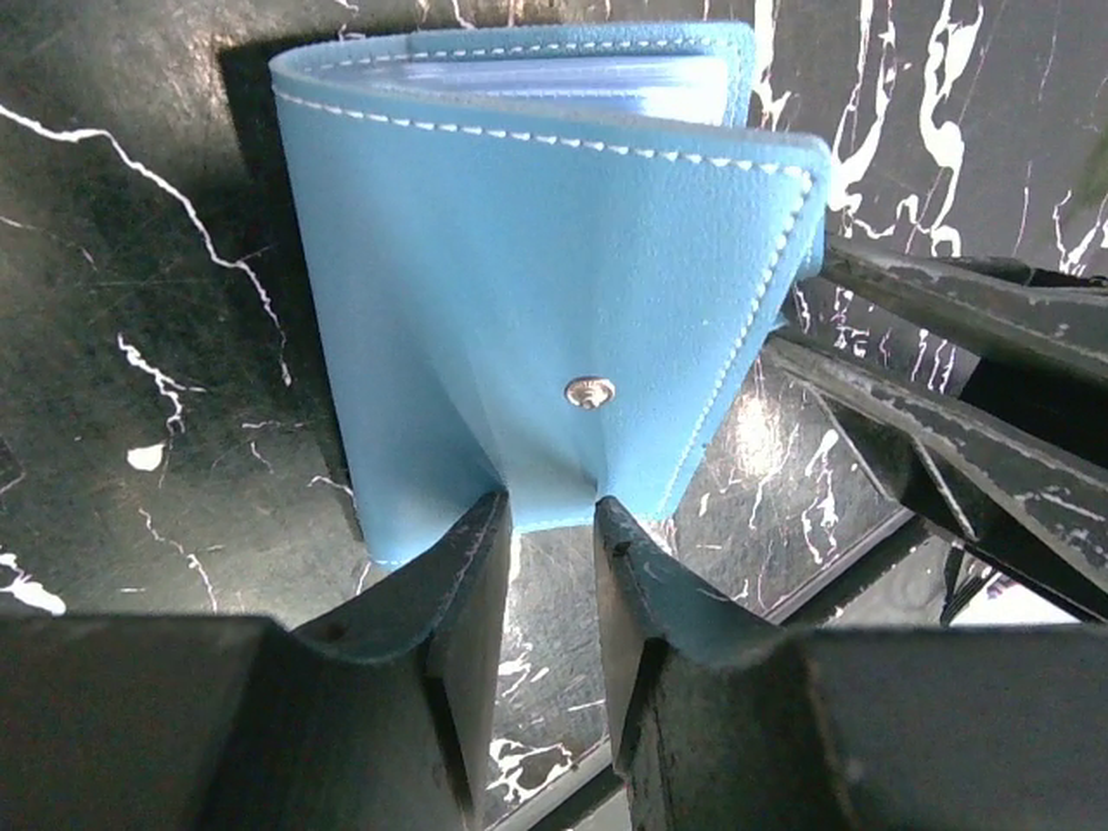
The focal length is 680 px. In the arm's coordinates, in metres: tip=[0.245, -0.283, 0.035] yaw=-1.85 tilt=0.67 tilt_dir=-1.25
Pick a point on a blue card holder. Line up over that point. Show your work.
Blue card holder: pixel (547, 224)
Where the gripper would land: (546, 508)
Error right in the picture ≈ -0.015 m
Error up in the picture ≈ 0.067 m
Picture right, in the arm's axes = (cos(yaw), sin(yaw)) = (cos(-1.85), sin(-1.85)) = (-0.276, -0.961)
Picture up, in the arm's axes = (-sin(yaw), cos(yaw)) = (0.961, -0.276)
Move = error right × picture right + error up × picture up = -0.015 × (-0.276, -0.961) + 0.067 × (0.961, -0.276) = (0.069, -0.004) m
New position = tip + move = (0.245, -0.283) + (0.069, -0.004) = (0.314, -0.287) m
Length of the move = √(0.069² + (-0.004)²) = 0.069 m
Lined up before moving (within 0.02 m)? 0.069 ≥ 0.02, so no
